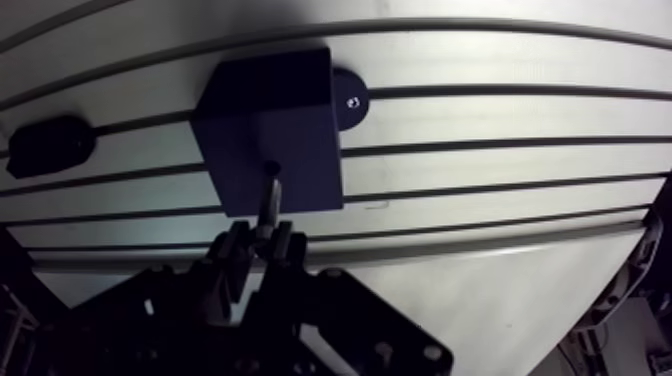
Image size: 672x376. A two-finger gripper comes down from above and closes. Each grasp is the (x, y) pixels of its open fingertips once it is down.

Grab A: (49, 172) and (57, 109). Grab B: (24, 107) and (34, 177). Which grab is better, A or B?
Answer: B

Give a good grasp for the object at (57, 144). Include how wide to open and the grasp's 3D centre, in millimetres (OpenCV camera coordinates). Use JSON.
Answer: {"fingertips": [[30, 110], [60, 178]], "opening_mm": 76, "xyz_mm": [-252, -46, 265]}

